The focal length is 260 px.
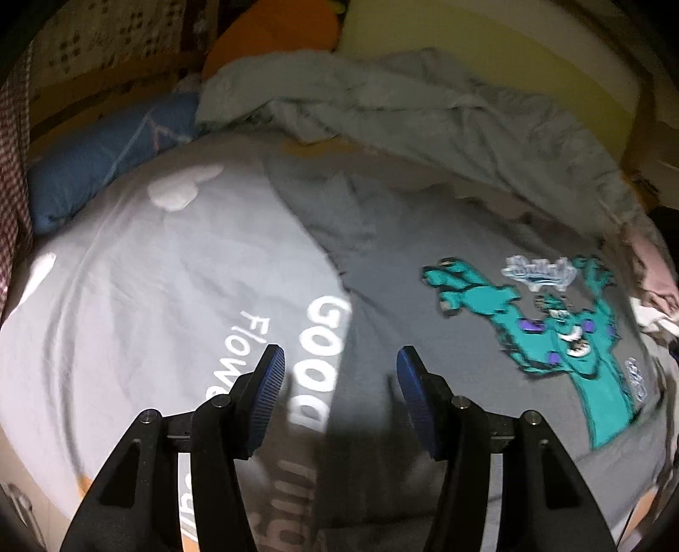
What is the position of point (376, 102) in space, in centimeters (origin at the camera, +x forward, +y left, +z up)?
(47.4, -8.4, 39.8)

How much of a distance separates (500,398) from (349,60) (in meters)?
0.768

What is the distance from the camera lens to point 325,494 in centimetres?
10.5

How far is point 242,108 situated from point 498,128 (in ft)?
1.844

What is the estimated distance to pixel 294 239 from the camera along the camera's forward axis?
23.7cm

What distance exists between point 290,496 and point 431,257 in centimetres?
22.7

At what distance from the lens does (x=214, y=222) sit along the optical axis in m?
0.243

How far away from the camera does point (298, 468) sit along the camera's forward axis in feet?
0.373

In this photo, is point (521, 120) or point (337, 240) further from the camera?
point (521, 120)

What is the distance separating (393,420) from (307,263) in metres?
0.141

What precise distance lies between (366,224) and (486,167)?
14.74 inches

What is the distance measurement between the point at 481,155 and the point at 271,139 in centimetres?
42.4

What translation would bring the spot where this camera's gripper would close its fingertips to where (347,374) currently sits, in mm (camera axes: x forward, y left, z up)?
(23, -6, -21)

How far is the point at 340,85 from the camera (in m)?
0.472

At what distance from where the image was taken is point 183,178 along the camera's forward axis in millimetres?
309

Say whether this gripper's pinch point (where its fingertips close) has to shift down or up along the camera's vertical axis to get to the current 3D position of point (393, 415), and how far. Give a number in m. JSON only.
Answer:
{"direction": "down", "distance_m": 0.043}

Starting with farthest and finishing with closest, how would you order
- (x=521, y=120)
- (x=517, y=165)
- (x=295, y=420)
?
1. (x=521, y=120)
2. (x=517, y=165)
3. (x=295, y=420)

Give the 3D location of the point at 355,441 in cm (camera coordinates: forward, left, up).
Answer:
(12.7, -1.0, -8.9)

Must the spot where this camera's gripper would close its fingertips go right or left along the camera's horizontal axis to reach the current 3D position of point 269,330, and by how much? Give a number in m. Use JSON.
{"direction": "left", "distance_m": 0.046}

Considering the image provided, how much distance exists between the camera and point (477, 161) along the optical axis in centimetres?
43.6

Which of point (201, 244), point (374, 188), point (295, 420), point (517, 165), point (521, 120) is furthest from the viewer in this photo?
point (521, 120)

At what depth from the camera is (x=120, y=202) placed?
251mm

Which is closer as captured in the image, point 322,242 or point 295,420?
point 295,420

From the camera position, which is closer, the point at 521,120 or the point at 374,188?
the point at 374,188

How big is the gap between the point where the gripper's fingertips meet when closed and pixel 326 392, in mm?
35

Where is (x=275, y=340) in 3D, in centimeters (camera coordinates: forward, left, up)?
(16.5, 4.1, -3.7)

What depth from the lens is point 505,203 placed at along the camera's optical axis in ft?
1.333
